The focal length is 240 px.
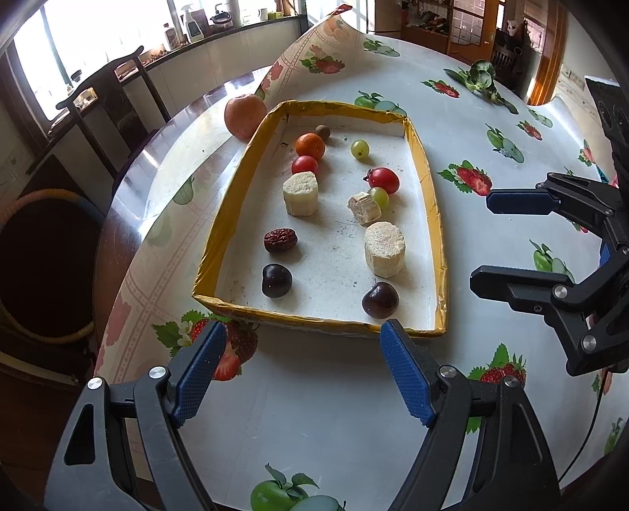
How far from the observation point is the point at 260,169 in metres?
0.268

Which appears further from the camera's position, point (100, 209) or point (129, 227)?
point (100, 209)

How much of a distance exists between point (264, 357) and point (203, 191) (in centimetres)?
20.5

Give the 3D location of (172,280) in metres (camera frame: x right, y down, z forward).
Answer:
(-0.124, 0.021, 0.208)

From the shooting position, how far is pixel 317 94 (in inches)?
14.49

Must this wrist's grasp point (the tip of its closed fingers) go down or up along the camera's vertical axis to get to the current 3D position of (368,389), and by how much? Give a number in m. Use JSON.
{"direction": "down", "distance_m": 0.067}

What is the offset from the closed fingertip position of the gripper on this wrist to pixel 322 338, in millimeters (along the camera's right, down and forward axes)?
(17, 31, 58)

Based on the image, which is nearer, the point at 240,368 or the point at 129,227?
the point at 240,368

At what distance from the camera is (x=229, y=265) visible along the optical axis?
0.217 meters

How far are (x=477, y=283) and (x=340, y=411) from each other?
0.443 ft

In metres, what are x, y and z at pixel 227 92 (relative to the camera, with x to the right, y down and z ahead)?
(-0.209, -0.462, 0.538)

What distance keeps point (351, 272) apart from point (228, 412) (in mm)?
161

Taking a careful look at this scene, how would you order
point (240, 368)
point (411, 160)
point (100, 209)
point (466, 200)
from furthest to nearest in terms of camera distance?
point (100, 209)
point (411, 160)
point (466, 200)
point (240, 368)

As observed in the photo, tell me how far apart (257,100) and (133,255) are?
29.1 cm

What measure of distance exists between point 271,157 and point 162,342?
24.7cm

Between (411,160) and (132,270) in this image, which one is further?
(411,160)

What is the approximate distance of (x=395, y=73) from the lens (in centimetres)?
36.8

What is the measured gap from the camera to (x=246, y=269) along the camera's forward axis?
0.217 meters

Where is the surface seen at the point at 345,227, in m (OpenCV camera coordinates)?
(0.042, -0.030, 0.233)

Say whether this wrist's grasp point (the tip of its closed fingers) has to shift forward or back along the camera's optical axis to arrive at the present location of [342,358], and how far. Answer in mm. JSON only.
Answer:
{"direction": "forward", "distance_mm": 47}

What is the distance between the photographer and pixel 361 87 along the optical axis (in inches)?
14.21

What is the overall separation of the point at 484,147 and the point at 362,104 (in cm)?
22.7

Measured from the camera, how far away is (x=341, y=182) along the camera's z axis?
0.872 ft

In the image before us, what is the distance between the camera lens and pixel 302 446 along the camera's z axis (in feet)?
0.485

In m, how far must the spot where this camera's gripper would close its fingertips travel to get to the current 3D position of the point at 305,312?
0.063

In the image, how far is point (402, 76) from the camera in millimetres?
363

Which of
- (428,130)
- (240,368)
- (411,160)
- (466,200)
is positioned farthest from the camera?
(428,130)
